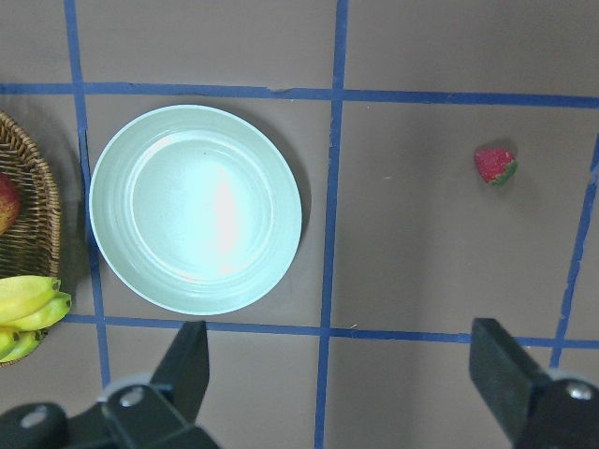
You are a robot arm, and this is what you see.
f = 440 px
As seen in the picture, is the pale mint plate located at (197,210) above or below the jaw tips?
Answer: above
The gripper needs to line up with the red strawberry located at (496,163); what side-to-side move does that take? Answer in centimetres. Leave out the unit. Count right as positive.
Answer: 14
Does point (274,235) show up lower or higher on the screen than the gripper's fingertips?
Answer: higher
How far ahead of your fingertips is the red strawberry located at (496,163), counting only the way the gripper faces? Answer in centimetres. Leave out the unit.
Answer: 23
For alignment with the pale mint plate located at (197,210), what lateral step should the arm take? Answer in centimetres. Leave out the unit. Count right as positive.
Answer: -12
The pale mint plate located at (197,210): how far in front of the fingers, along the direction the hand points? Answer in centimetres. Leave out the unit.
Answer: 26
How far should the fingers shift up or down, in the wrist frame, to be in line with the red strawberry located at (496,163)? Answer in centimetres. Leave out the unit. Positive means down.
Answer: -4
